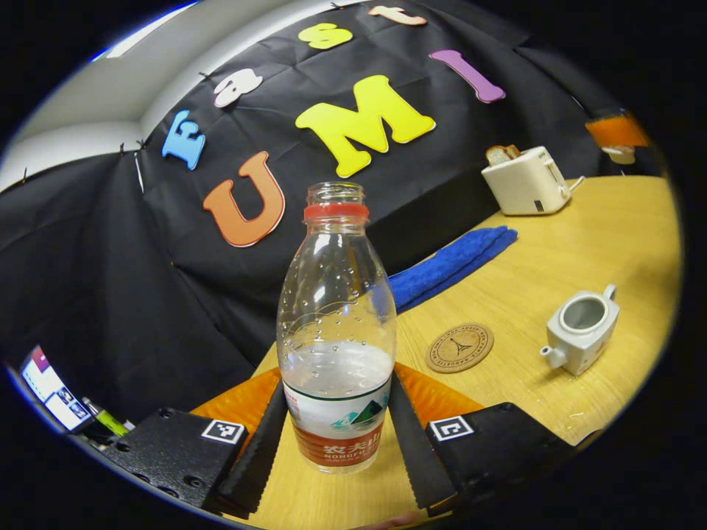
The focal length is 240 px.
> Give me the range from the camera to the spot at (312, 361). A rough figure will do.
9 cm.
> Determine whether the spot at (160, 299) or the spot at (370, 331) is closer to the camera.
The spot at (370, 331).
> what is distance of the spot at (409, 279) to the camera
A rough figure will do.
43 cm.
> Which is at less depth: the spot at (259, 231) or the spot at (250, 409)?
The spot at (250, 409).
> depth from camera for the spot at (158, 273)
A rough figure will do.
54 cm.
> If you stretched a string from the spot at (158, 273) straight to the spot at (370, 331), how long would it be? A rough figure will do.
76 cm.
